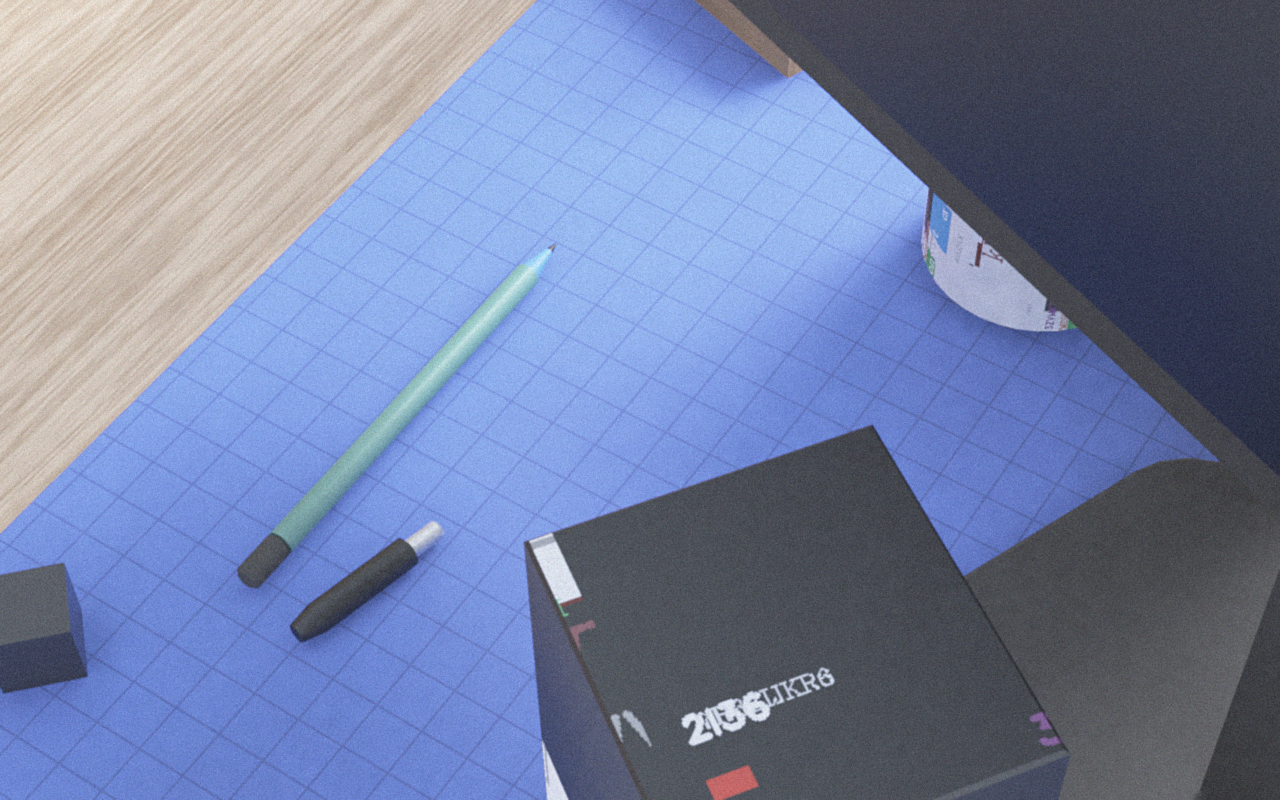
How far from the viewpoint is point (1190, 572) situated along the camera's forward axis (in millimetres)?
599

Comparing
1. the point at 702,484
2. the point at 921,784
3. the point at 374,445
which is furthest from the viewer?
the point at 374,445

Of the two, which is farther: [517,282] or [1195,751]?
[517,282]

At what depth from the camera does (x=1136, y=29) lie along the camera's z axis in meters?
0.424

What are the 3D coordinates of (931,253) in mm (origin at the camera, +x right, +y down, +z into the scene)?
(84, -42, 665)

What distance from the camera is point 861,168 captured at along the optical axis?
706 millimetres

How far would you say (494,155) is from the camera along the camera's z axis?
0.711 metres

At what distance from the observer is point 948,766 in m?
0.358

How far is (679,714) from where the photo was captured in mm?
364

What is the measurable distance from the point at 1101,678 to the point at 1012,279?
0.122m

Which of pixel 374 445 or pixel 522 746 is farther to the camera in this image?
pixel 374 445

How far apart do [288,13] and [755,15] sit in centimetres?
68.6

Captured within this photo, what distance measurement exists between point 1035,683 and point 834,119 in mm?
216

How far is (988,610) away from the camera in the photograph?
1.943 ft

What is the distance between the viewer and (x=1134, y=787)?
0.560 m

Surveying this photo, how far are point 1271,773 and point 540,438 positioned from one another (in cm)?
22.1

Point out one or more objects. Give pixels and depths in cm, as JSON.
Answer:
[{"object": "plug", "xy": [364, 583], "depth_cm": 60.2}]

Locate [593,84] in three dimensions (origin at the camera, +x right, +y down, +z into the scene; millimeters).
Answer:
(-15, -100, 730)
